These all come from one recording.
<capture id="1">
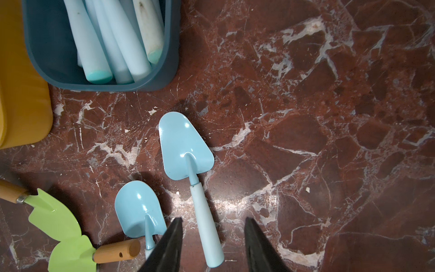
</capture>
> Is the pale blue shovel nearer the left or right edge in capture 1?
left
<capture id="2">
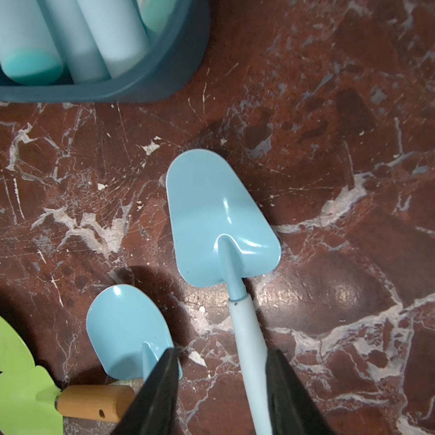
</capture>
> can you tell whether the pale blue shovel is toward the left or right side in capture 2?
left
